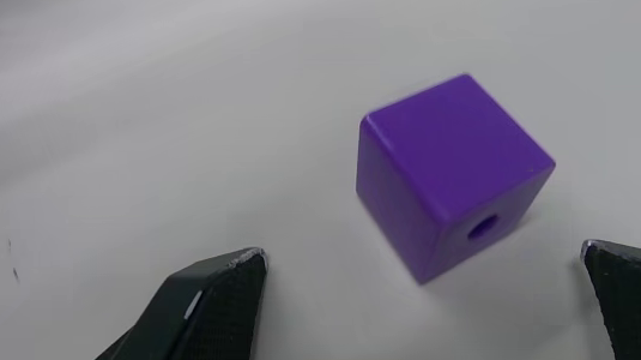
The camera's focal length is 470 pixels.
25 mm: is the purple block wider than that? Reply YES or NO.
YES
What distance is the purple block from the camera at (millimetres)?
87
